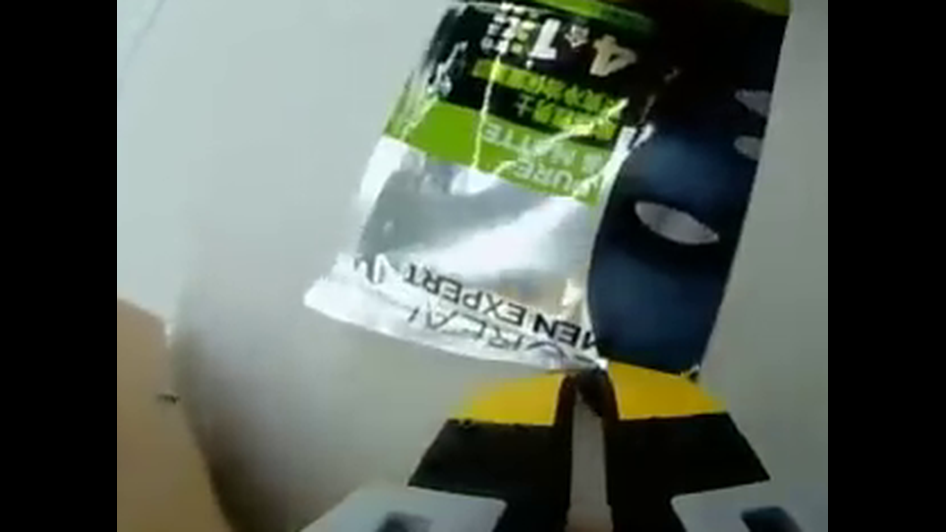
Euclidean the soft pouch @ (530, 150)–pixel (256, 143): 119 mm.
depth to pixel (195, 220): 193 mm.
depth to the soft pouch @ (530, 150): 143 mm.
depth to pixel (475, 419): 87 mm.
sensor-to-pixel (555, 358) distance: 136 mm.
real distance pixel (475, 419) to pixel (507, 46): 120 mm.
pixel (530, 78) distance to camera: 146 mm.
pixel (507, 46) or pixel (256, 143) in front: Pixel (507, 46).
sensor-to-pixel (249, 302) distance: 177 mm.
